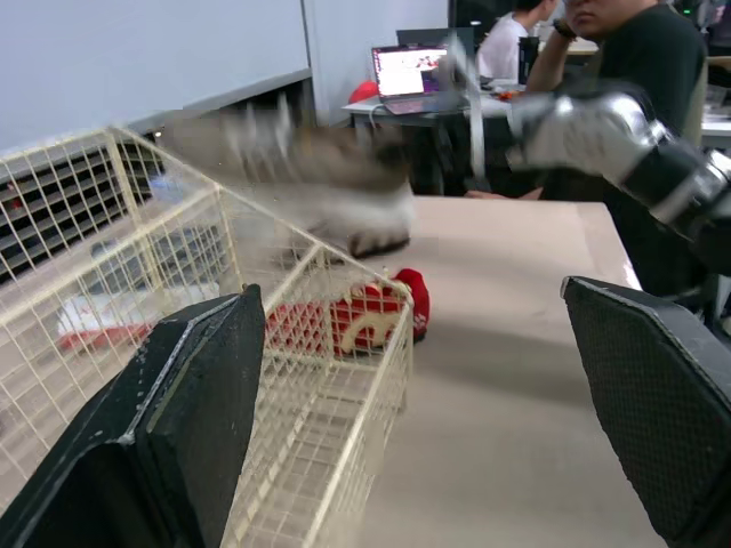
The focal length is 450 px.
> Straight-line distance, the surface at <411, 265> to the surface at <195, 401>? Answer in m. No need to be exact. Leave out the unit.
0.50
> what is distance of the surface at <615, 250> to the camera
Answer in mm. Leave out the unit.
554
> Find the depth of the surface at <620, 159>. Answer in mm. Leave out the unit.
334
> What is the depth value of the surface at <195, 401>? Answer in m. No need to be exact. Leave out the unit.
0.06
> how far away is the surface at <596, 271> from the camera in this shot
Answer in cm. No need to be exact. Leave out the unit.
51
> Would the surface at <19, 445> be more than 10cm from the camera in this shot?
Yes.
